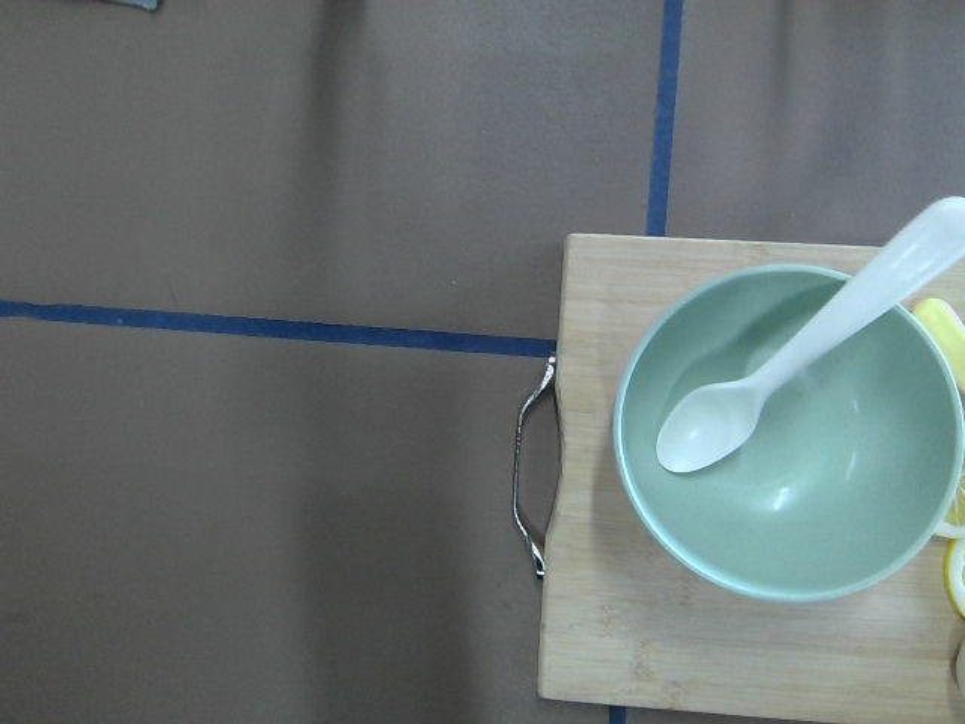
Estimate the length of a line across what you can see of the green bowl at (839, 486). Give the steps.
True span ≈ 13.5 cm
Edge pixels: (638, 347), (938, 521)
Apparent span = √((938 - 638)² + (521 - 347)²) = 347 px
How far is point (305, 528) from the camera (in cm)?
37.8
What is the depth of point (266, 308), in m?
0.382
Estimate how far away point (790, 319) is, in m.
0.311
